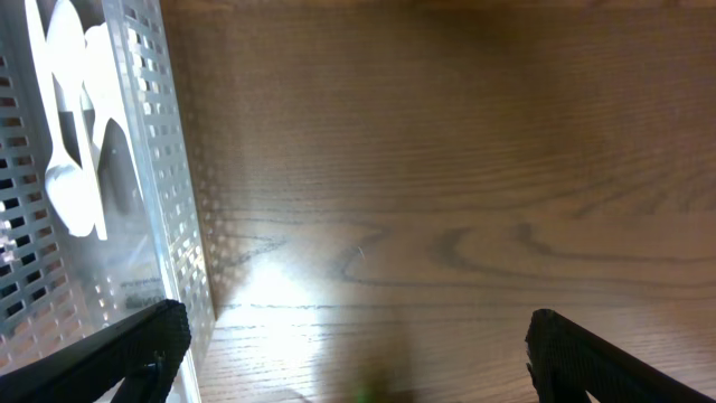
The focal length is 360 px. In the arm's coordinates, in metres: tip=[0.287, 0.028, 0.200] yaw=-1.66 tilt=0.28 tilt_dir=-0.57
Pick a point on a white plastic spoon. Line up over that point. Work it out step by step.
White plastic spoon: at (65, 184)
Spot straight below the gripper: (322, 196)
Offset right in the picture ≈ -0.190 m
Offset up in the picture ≈ 0.014 m
Picture right, in the arm's axes = (cos(yaw), sin(yaw)) = (cos(-1.66), sin(-1.66)) = (-0.089, -0.996)
Picture up, in the arm's axes = (-sin(yaw), cos(yaw)) = (0.996, -0.089)
Move = offset right × picture right + offset up × picture up = -0.190 × (-0.089, -0.996) + 0.014 × (0.996, -0.089) = (0.031, 0.188) m
New position = tip + move = (0.287, 0.028) + (0.031, 0.188) = (0.318, 0.216) m
Distance to move = √(0.031² + 0.188²) = 0.191 m
Lined up before the move (within 0.02 m)? 0.191 ≥ 0.02, so no
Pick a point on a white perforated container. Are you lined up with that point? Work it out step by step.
White perforated container: at (78, 281)
Spot straight below the gripper: (322, 196)
Offset right in the picture ≈ -0.198 m
Offset up in the picture ≈ -0.067 m
Picture right, in the arm's axes = (cos(yaw), sin(yaw)) = (cos(-1.66), sin(-1.66)) = (-0.089, -0.996)
Picture up, in the arm's axes = (-sin(yaw), cos(yaw)) = (0.996, -0.089)
Move = offset right × picture right + offset up × picture up = -0.198 × (-0.089, -0.996) + (-0.067) × (0.996, -0.089) = (-0.049, 0.203) m
New position = tip + move = (0.287, 0.028) + (-0.049, 0.203) = (0.238, 0.231) m
Distance to move = √((-0.049)² + 0.203²) = 0.209 m
Lined up (within 0.02 m)? 0.209 ≥ 0.02, so no
